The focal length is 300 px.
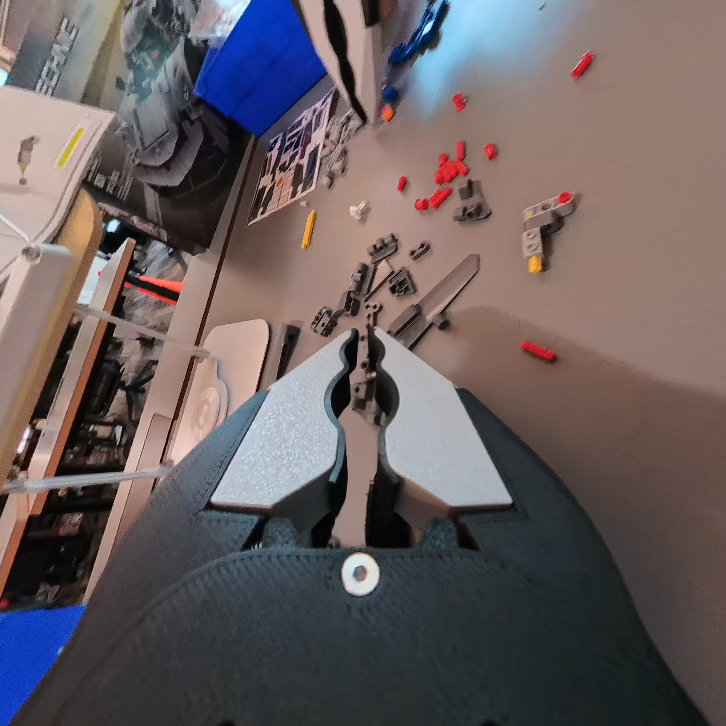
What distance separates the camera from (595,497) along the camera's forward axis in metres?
0.121

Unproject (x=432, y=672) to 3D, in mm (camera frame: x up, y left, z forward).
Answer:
(-40, -9, 40)

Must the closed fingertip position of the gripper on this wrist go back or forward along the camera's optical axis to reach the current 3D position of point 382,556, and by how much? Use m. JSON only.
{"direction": "back", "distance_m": 0.100}

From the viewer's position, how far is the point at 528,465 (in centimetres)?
7.1

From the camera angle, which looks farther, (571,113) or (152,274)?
(152,274)

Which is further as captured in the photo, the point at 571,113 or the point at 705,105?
the point at 571,113

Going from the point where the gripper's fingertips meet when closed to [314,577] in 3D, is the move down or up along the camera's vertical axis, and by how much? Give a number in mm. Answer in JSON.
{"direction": "down", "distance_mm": 50}

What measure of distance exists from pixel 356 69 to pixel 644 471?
328 mm

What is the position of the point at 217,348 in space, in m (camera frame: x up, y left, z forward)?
(0.018, 0.186, 0.391)

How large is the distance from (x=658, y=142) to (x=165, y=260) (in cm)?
510.8

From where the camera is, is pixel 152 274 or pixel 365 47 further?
pixel 152 274

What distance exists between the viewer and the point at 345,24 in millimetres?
229

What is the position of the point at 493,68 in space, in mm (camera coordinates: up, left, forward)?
(209, -93, 216)

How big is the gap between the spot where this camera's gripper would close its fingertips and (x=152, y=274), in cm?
531.5

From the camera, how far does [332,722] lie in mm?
36

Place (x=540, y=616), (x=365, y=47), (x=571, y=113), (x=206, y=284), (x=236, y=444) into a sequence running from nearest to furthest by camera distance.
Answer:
1. (x=540, y=616)
2. (x=236, y=444)
3. (x=571, y=113)
4. (x=365, y=47)
5. (x=206, y=284)

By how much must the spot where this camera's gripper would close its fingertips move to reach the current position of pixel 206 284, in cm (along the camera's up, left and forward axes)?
(11.4, 25.7, 34.8)

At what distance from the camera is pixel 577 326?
141mm

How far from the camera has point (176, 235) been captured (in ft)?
1.672

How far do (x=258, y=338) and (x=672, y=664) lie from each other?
33.8 centimetres

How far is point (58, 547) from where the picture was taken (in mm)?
3048

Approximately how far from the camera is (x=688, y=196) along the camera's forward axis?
127 mm

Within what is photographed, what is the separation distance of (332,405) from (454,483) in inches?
1.72

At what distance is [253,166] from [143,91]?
6.57 inches

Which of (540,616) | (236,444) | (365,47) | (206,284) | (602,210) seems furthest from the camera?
(206,284)

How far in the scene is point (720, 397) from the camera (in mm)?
107

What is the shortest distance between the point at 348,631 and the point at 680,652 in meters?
0.130
